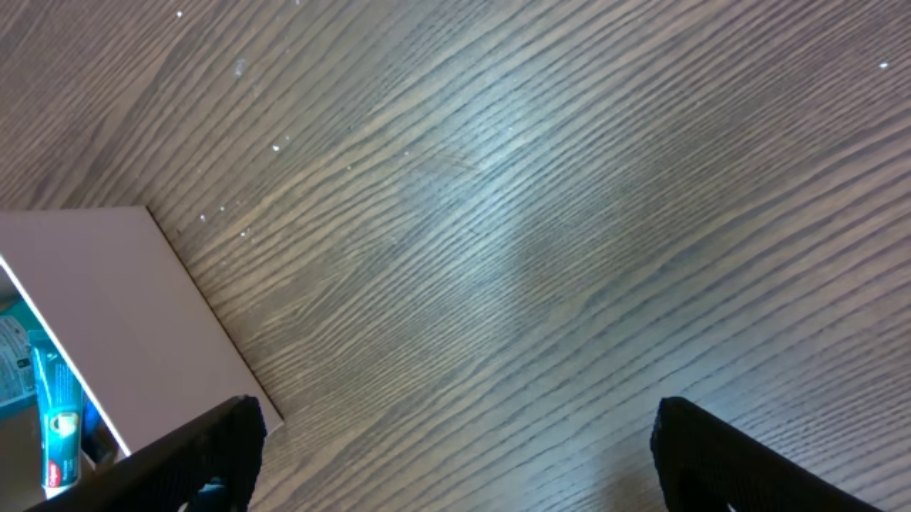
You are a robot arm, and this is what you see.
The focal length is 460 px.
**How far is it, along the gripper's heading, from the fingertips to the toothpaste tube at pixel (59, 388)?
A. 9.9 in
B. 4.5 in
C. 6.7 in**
C.

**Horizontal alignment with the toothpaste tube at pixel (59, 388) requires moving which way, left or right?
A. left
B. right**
A.

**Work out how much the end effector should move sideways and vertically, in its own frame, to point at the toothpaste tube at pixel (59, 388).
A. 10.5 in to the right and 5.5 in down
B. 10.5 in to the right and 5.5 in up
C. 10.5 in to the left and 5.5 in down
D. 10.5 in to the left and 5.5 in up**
C.

